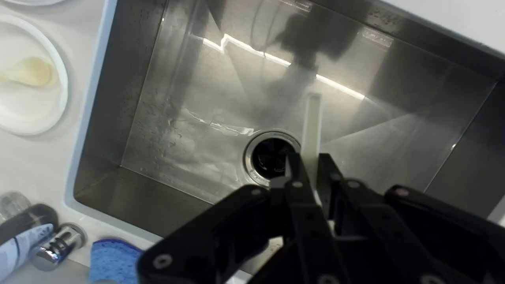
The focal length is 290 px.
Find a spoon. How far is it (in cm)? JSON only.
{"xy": [33, 71], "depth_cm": 37.4}
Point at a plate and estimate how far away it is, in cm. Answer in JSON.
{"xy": [39, 118], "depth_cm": 39.4}
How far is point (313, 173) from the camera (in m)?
0.162
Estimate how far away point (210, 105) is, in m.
0.549
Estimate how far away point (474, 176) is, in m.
0.447
